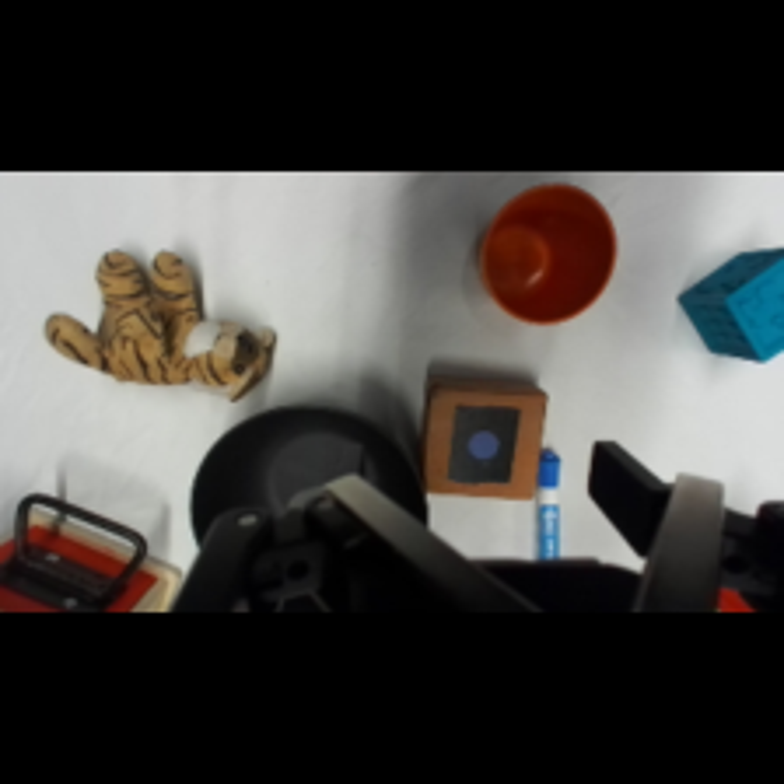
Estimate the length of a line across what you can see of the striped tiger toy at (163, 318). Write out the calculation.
Actual size ~ 9.0 cm
Edges: (152, 382), (175, 258)
Size in pixels = sqrt((175 - 152)**2 + (382 - 258)**2) = 126 px
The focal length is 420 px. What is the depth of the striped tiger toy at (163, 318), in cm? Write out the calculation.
Distance from the camera = focal length * actual size / size in pixels = 420 * 9.0 / 126 = 30.0 cm
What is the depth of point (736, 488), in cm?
36.5
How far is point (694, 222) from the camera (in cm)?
32.0
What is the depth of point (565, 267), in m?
0.302
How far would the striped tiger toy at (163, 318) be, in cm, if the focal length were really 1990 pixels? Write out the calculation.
Distance from the camera = focal length * actual size / size in pixels = 1990 * 9.0 / 126 = 142.1 cm
